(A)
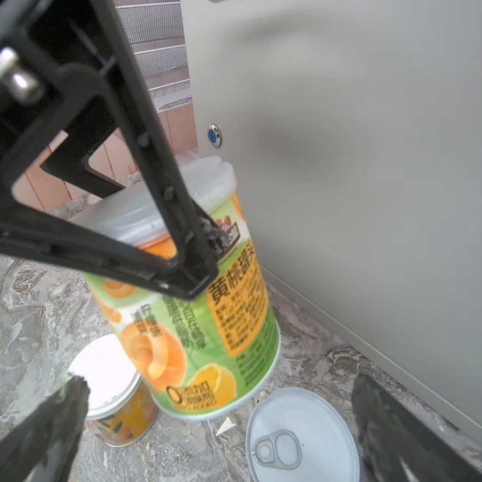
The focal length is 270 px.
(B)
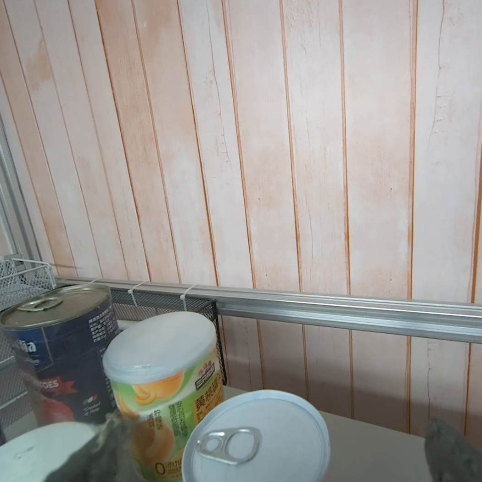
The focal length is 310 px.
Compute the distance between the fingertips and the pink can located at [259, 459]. 7.1cm.
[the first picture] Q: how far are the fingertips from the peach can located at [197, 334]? 1.8cm.
